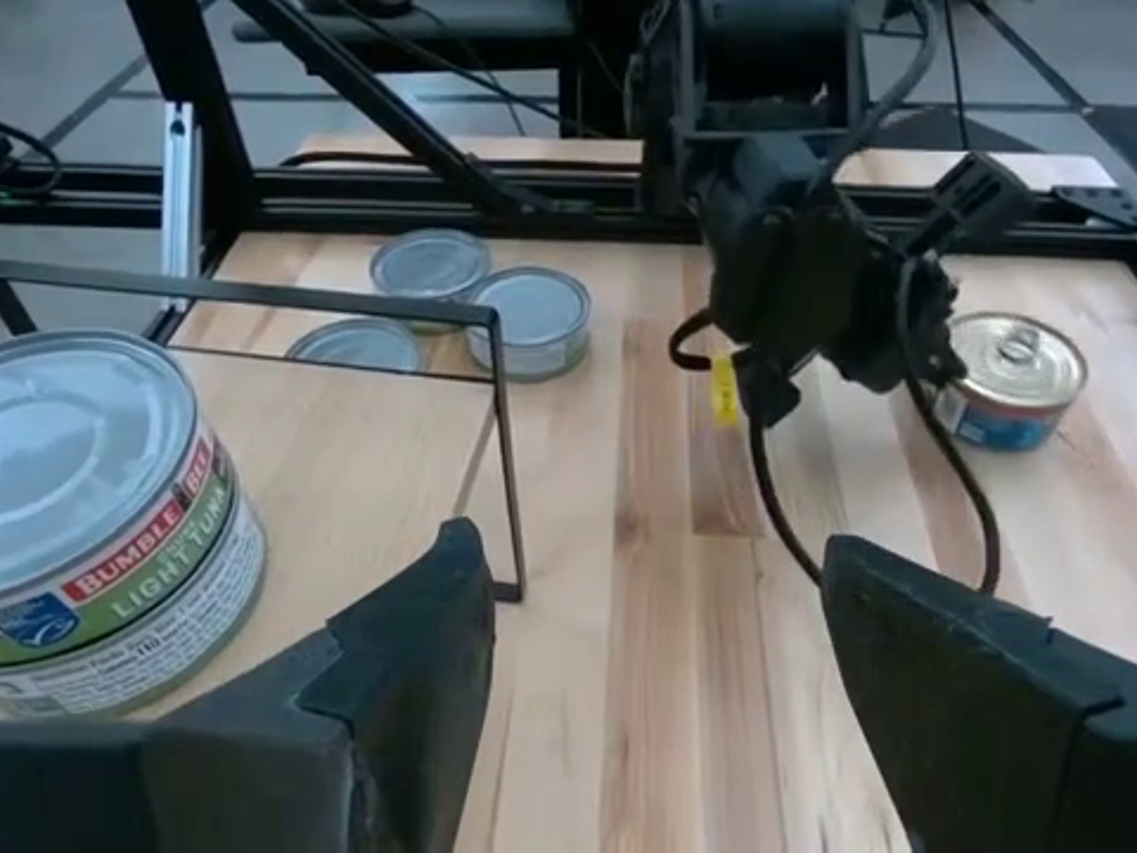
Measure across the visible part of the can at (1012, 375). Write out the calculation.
True span ≈ 8.5 cm
Opposite edges: (998, 448), (1025, 318)
Span in the image = sqrt((1025 - 998)^2 + (448 - 318)^2) = 133 px
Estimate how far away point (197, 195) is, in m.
0.568
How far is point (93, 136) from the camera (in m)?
2.509
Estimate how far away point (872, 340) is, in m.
0.360
